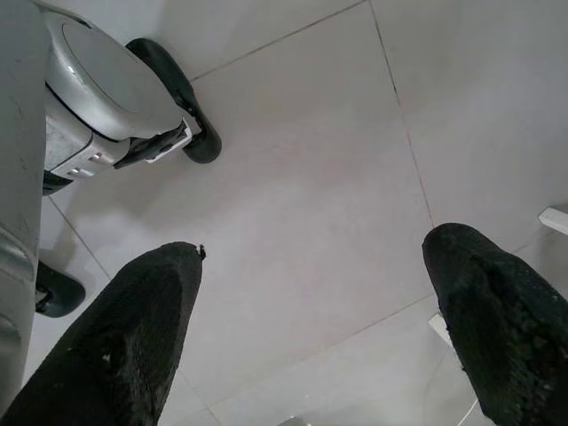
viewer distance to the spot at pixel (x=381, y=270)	30.3 inches
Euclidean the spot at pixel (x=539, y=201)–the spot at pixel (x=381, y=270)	16.6 inches
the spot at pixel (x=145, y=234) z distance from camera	25.1 inches
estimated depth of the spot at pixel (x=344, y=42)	23.6 inches
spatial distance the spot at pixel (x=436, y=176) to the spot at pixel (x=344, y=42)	12.8 inches
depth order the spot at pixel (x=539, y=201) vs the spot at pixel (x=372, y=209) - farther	the spot at pixel (x=539, y=201)
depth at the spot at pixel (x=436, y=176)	28.7 inches
